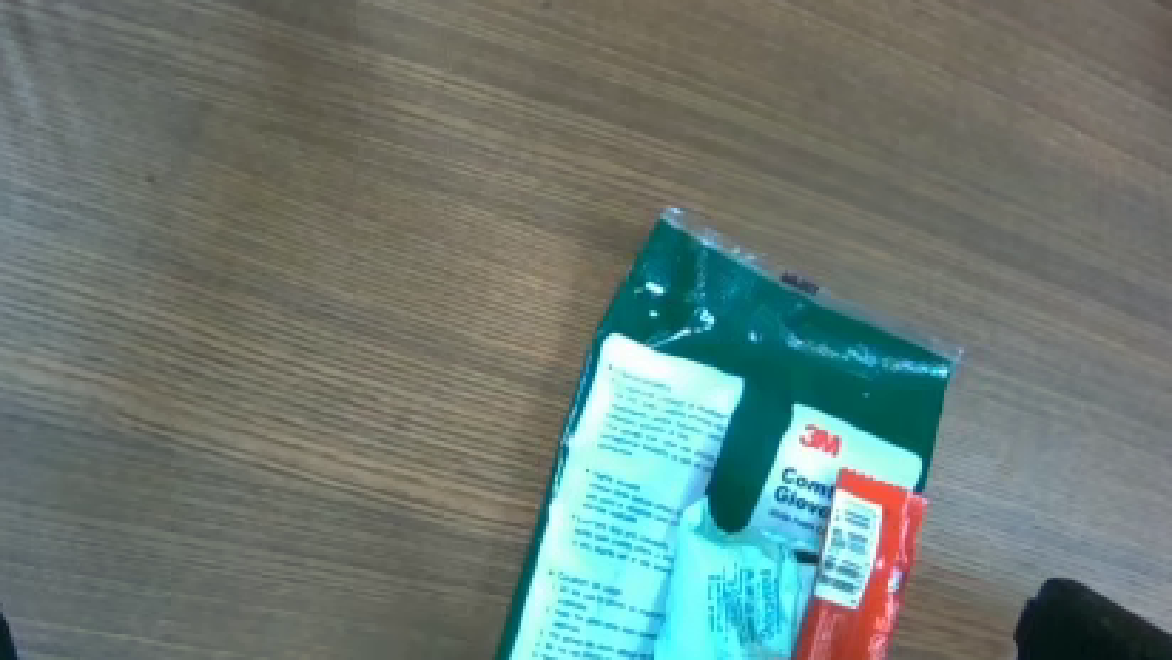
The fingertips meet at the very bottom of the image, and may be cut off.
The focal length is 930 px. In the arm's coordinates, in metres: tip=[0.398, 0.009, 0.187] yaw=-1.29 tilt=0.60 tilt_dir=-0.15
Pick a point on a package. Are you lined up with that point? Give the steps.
Package: at (735, 590)
Spot straight below the gripper: (358, 469)
Offset right in the image ≈ 0.117 m
Offset up in the image ≈ -0.038 m
Image right, in the arm's axes = (cos(yaw), sin(yaw)) = (cos(-1.29), sin(-1.29)) = (0.277, -0.961)
Image up, in the arm's axes = (-sin(yaw), cos(yaw)) = (0.961, 0.277)
Move = offset right × image right + offset up × image up = 0.117 × (0.277, -0.961) + (-0.038) × (0.961, 0.277) = (-0.004, -0.123) m
New position = tip + move = (0.398, 0.009) + (-0.004, -0.123) = (0.394, -0.114) m
Distance to move = √((-0.004)² + (-0.123)²) = 0.123 m
Lined up (within 0.02 m)? 0.123 ≥ 0.02, so no
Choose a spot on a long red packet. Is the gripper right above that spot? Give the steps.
Long red packet: at (871, 527)
Spot straight below the gripper: (358, 469)
Offset right in the image ≈ 0.176 m
Offset up in the image ≈ -0.022 m
Image right, in the arm's axes = (cos(yaw), sin(yaw)) = (cos(-1.29), sin(-1.29)) = (0.277, -0.961)
Image up, in the arm's axes = (-sin(yaw), cos(yaw)) = (0.961, 0.277)
Move = offset right × image right + offset up × image up = 0.176 × (0.277, -0.961) + (-0.022) × (0.961, 0.277) = (0.028, -0.175) m
New position = tip + move = (0.398, 0.009) + (0.028, -0.175) = (0.426, -0.166) m
Distance to move = √(0.028² + (-0.175)²) = 0.177 m
Lined up (within 0.02 m)? 0.177 ≥ 0.02, so no
